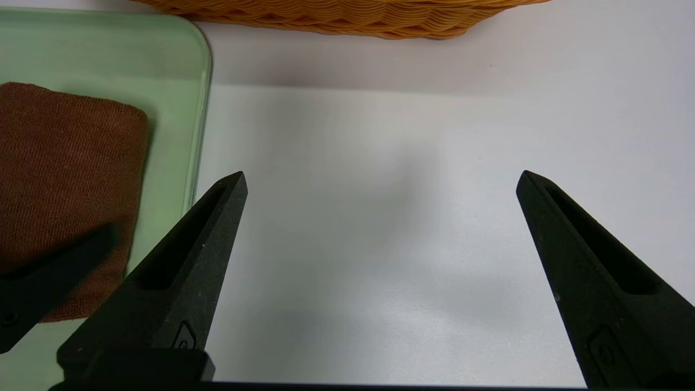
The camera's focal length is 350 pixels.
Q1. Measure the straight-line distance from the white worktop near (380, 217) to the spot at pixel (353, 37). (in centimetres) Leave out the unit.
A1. 13.1

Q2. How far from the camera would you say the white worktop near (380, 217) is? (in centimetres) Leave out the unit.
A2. 23.2

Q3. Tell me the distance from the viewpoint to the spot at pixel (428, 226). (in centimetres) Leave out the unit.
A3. 23.0

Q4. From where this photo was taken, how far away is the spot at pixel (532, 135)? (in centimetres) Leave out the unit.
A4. 23.7

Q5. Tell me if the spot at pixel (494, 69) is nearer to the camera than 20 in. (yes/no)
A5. yes

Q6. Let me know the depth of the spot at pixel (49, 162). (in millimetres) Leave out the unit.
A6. 186

